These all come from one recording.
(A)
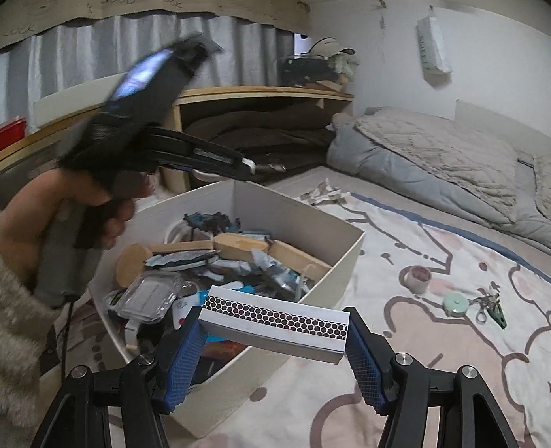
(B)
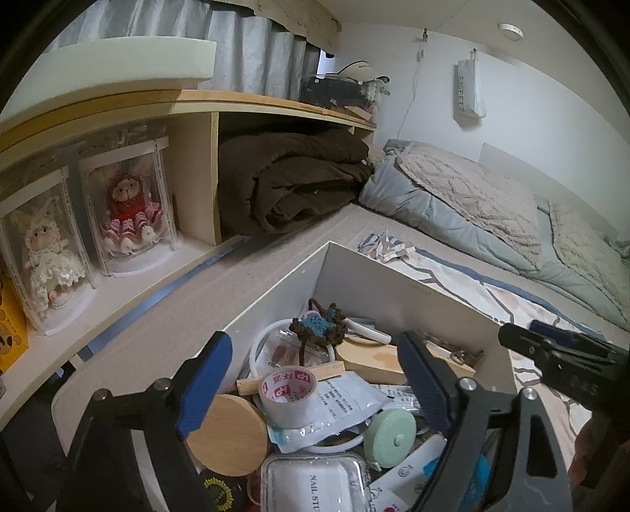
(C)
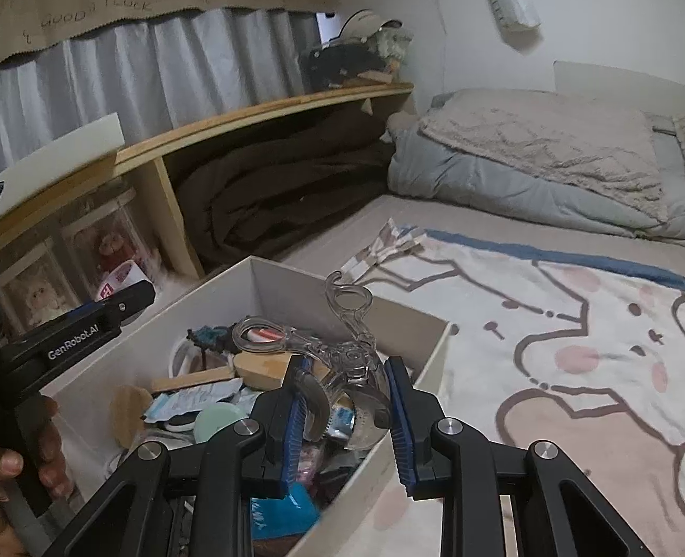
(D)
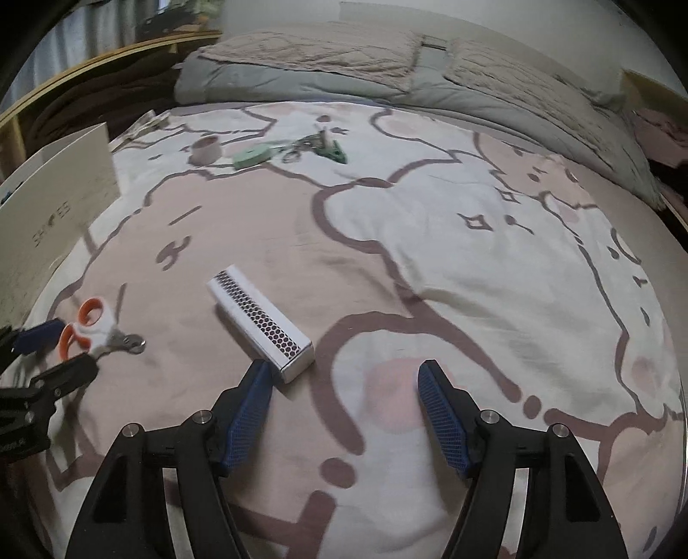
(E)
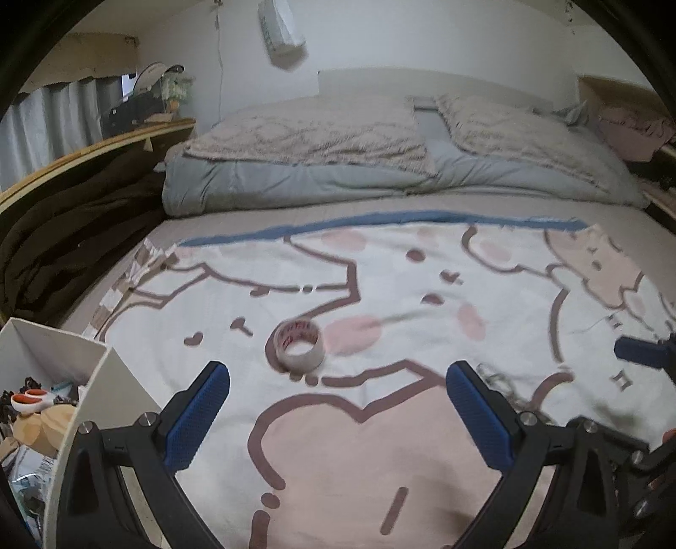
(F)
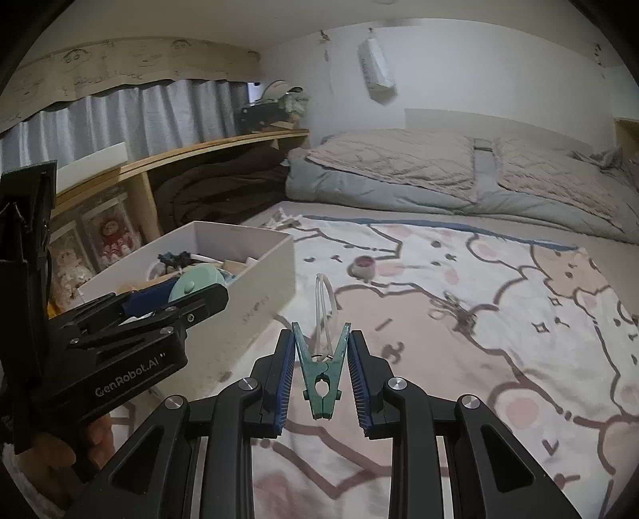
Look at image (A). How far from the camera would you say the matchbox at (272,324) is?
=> Approx. 9.3 cm
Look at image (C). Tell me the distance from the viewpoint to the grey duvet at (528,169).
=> Approx. 65.8 cm
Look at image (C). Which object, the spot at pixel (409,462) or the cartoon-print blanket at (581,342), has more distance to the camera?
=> The cartoon-print blanket at (581,342)
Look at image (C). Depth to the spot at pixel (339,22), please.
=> Approx. 107.8 cm
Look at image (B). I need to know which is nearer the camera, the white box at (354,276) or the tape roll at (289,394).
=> The tape roll
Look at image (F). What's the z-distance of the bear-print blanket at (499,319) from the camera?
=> Approx. 30.3 cm
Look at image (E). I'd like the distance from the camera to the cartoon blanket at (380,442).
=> Approx. 16.2 cm
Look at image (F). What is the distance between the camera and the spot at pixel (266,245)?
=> Approx. 43.6 cm
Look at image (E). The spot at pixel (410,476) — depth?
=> Approx. 13.6 cm
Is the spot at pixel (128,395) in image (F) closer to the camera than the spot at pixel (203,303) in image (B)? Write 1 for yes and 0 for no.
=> 1
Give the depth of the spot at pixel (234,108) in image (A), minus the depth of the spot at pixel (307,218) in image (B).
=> 18.5 cm
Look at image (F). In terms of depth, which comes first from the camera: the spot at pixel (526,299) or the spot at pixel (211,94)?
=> The spot at pixel (526,299)
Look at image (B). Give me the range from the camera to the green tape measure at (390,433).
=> Approx. 13.8 cm
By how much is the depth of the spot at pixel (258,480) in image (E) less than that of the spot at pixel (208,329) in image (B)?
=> 17.0 cm
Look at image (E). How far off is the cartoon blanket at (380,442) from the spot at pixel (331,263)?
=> Approx. 23.1 cm
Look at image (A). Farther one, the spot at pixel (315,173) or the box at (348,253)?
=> The spot at pixel (315,173)
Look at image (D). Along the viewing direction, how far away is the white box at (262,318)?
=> Approx. 11.7 cm
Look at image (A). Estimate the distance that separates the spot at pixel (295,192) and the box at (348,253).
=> Approx. 45.9 cm
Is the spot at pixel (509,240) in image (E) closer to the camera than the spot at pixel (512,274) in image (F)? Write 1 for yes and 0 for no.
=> 1
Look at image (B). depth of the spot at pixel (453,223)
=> Approx. 70.4 cm
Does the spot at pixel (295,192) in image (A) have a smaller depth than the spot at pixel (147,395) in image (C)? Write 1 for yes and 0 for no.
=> 0
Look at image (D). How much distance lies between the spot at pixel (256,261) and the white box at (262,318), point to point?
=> Approx. 6.1 cm
